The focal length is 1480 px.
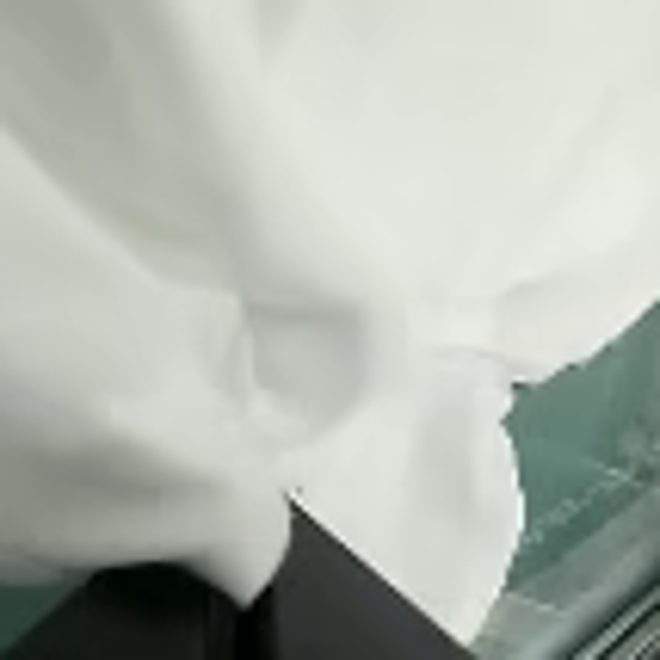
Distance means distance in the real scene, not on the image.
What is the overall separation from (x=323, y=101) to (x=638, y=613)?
0.35m

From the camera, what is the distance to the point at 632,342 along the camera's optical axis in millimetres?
416

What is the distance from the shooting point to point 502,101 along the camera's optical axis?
0.28m

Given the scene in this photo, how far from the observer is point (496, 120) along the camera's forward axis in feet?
0.92

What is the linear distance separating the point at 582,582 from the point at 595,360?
10.1cm

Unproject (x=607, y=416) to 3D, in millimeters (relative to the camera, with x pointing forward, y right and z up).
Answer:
(421, 78, -24)

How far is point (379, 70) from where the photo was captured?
0.795ft

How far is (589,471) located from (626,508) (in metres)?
0.06

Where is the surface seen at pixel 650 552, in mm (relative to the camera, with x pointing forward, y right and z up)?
(525, 112, -78)

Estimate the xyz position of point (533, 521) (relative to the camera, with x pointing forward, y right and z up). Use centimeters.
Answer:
(40.2, 5.5, -5.1)

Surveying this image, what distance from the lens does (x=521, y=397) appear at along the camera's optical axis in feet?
1.18

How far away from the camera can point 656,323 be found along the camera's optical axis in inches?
16.83

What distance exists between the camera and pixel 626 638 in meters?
0.52

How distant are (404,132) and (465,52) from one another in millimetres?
20

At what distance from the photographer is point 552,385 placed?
0.37 m

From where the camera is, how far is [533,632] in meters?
0.44
